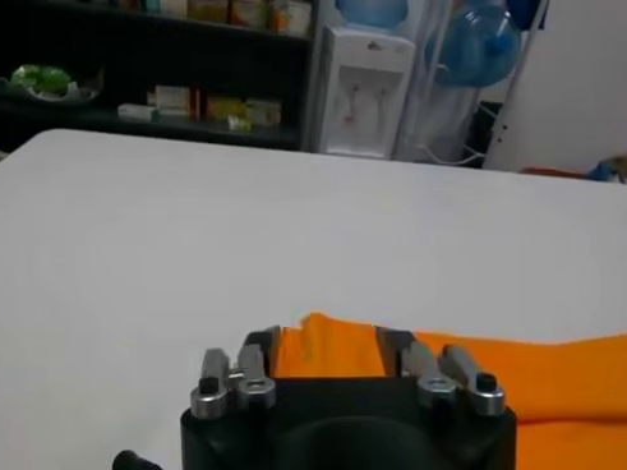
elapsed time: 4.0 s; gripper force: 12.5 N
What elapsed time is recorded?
4.0 s
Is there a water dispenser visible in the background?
Yes, a white water dispenser is visible in the background.
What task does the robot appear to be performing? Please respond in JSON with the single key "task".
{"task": "manipulating a piece of cloth on a table"}
Tell me how far into the scene the spot at pixel (419, 81) sits, measured from the camera. Measure in m. Return JSON.
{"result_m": 1.67}
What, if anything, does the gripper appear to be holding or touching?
Orange fabric
Which is at a greater distance from the camera, the spot at pixel (111, 116) or the spot @ (566, 385)? Return JSON.
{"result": "spot at pixel (111, 116)"}
